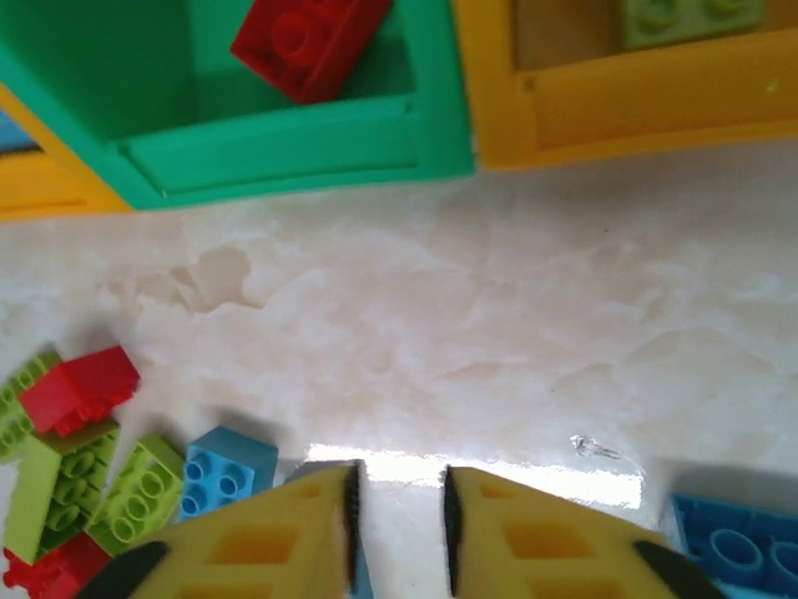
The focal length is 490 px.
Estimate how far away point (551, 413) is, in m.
0.176
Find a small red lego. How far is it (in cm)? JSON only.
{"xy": [81, 389], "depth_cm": 20.0}
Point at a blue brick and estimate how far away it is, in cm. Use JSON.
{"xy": [231, 467], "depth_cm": 19.7}
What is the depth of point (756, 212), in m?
0.148
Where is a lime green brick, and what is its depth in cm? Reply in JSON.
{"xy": [62, 471], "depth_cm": 21.6}
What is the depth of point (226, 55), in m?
0.184
